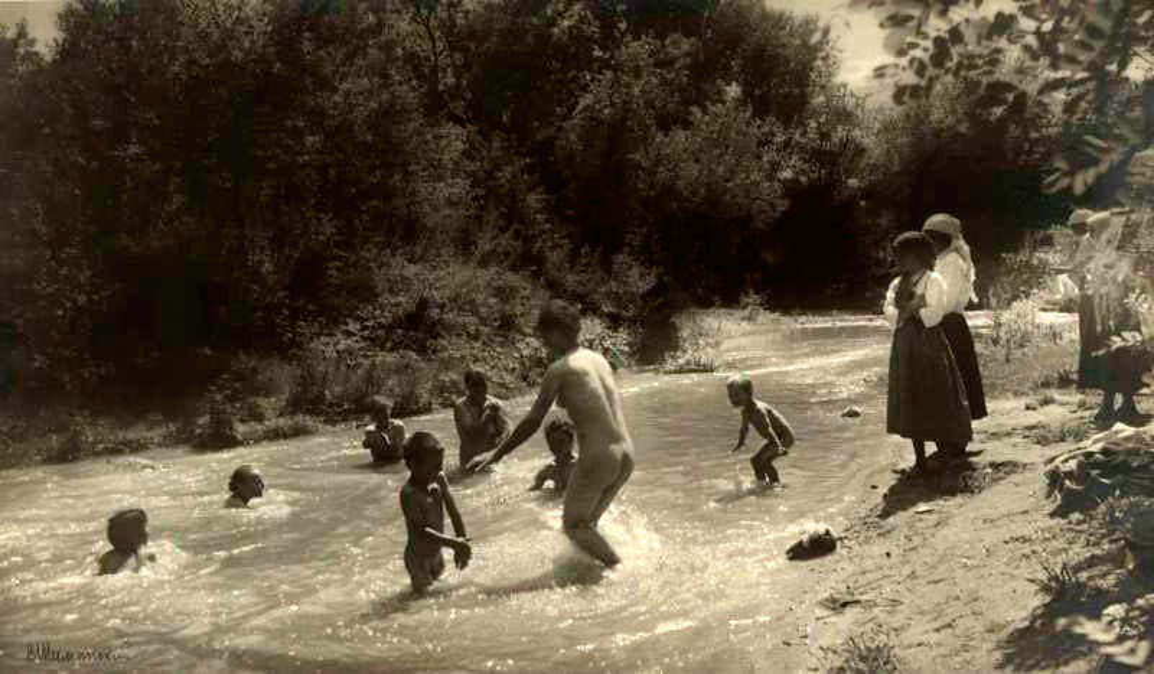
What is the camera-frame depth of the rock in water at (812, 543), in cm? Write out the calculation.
Opposite edges: (785, 554), (837, 536)
Real size across the view ≈ 35.6 cm
Apparent size = √((837 - 785)² + (554 - 536)²) = 55 px
Focal length ≈ 1000 px
Depth = focal length · real size / apparent size = 1000 · 35.6 / 55 = 647.3 cm
